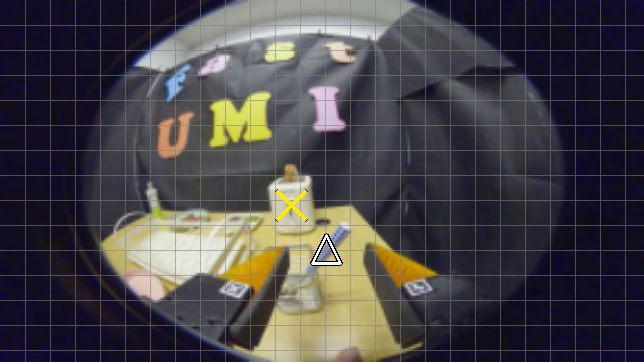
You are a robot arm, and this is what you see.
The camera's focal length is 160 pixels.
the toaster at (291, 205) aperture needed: 12 centimetres.
